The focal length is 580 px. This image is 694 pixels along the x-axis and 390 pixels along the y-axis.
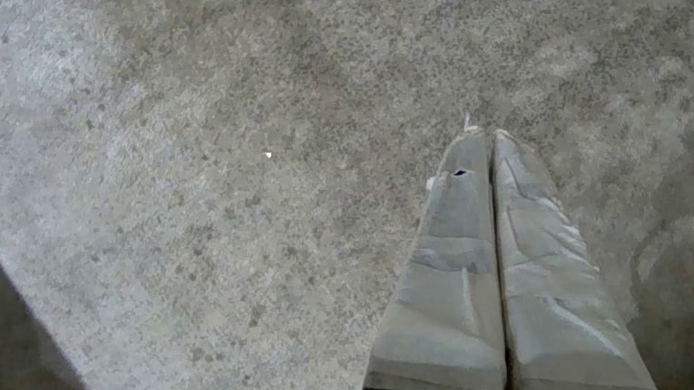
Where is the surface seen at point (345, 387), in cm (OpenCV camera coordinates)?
(0.1, 18.6, 56.3)

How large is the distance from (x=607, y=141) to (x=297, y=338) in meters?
0.35

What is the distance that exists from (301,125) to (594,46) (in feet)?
0.93

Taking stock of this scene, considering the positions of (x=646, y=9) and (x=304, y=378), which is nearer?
(x=646, y=9)

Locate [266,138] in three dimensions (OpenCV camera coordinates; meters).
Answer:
(-0.073, -0.053, 0.548)

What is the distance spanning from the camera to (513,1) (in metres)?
0.51

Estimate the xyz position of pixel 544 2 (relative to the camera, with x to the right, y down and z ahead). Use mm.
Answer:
(181, -178, 501)

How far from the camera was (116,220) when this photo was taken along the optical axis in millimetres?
576

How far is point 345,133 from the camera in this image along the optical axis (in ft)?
1.76

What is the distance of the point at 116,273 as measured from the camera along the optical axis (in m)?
0.58

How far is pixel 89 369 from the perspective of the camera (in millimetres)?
594

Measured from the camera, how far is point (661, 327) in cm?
51.6

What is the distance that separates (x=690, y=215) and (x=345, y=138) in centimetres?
33.5

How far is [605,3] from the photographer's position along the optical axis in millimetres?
493

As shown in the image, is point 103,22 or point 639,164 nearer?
point 639,164

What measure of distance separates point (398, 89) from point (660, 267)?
11.88 inches

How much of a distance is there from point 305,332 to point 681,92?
423 mm

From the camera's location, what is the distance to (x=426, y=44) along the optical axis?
520 mm

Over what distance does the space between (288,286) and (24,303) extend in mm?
252

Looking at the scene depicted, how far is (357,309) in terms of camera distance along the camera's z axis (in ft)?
1.81

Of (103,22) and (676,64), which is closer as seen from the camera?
(676,64)
